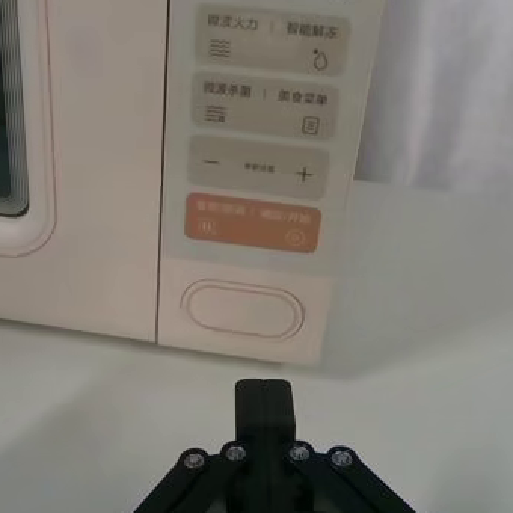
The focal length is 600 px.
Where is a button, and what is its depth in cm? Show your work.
Pixel: (249, 310)
Endpoints: (181, 299), (302, 318)
Span in pixels = √((302 − 181)² + (318 − 299)²) = 122 px
Physical span ≈ 5.7 cm
Depth = focal length × physical span ÷ span in pixels = 600 × 5.7 ÷ 122 = 28.0 cm
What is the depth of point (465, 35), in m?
0.552
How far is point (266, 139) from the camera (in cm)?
24.3
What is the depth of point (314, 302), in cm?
27.3
